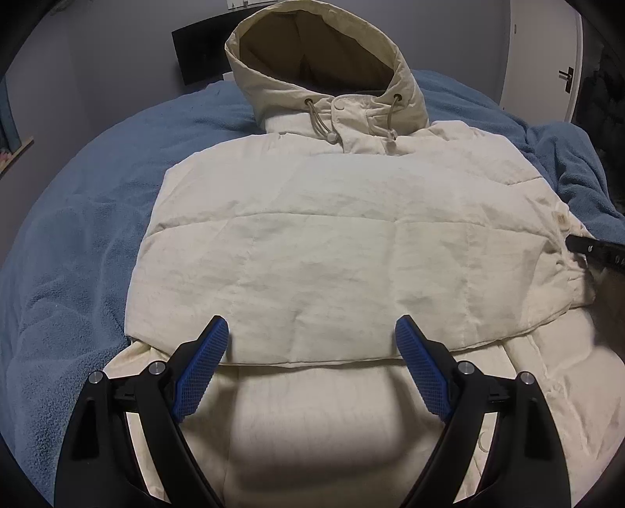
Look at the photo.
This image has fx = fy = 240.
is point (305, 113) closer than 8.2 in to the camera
No
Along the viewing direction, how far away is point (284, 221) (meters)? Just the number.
0.149
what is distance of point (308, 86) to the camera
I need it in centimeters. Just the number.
32.8
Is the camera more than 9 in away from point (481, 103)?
Yes
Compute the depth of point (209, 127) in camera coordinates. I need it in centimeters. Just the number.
39.7
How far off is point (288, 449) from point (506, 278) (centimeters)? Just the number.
16.6
